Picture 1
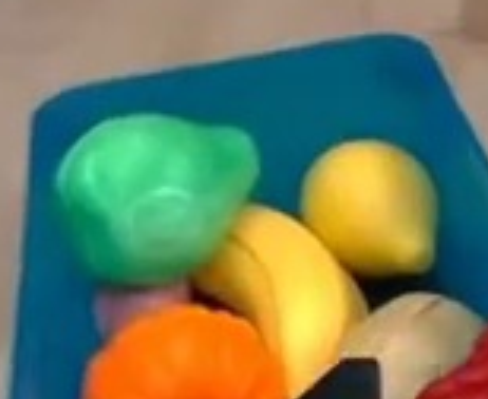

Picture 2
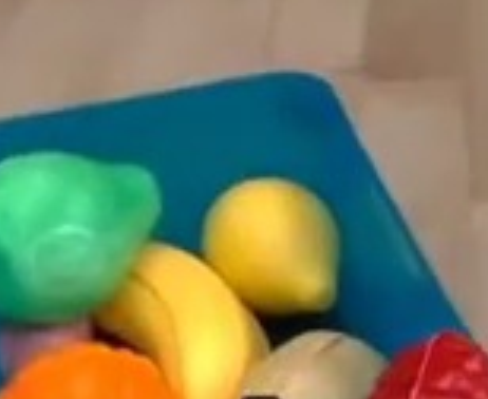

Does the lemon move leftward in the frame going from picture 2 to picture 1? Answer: no
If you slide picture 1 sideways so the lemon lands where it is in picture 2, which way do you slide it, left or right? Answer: left
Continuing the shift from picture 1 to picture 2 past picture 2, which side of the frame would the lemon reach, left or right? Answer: left
